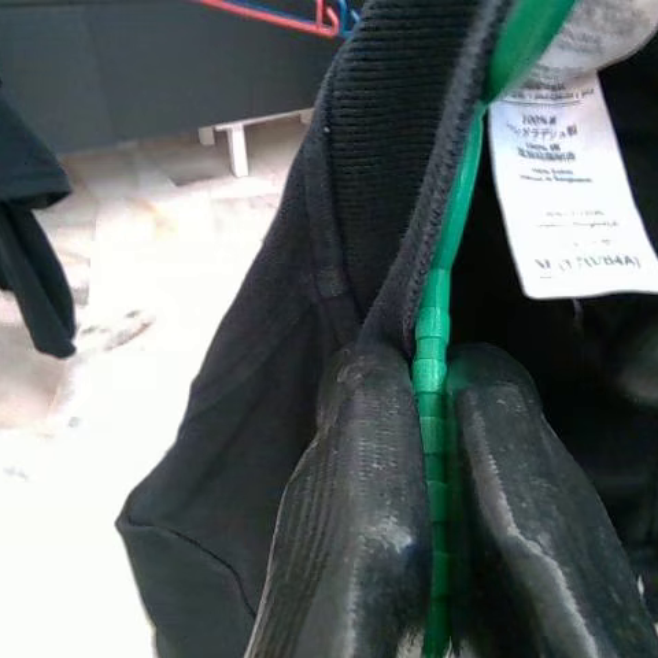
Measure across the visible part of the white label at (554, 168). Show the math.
Real size ≈ 4.8 cm
Edges: (526, 88), (599, 293)
Size in pixels = sqrt((599 - 526)^2 + (293 - 88)^2) = 218 px
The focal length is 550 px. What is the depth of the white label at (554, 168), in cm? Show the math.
Depth = focal length * real size / size in pixels = 550 * 4.8 / 218 = 12.1 cm
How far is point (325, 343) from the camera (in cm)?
12.7
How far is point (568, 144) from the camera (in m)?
0.125
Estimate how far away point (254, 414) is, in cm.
14.3
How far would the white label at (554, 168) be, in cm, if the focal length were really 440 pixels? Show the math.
Depth = focal length * real size / size in pixels = 440 * 4.8 / 218 = 9.7 cm
